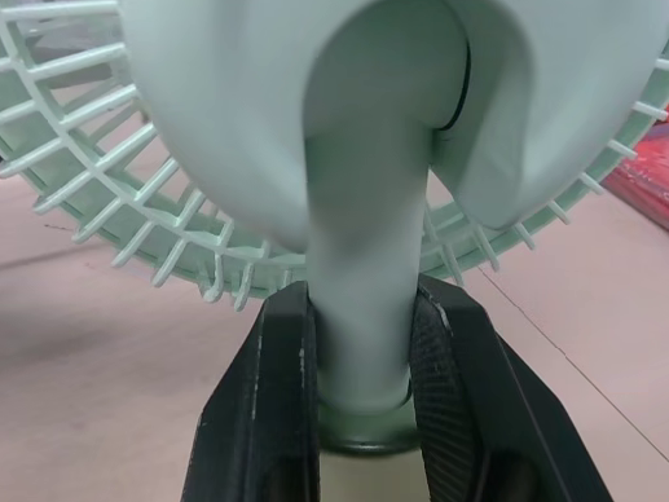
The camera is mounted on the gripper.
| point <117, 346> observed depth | 24.7 cm |
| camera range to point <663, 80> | 8.9 cm |
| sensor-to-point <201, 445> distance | 6.1 cm |
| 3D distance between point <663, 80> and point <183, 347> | 21.7 cm |
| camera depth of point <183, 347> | 24.6 cm |
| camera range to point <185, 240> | 8.9 cm |
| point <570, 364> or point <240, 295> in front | point <240, 295> |
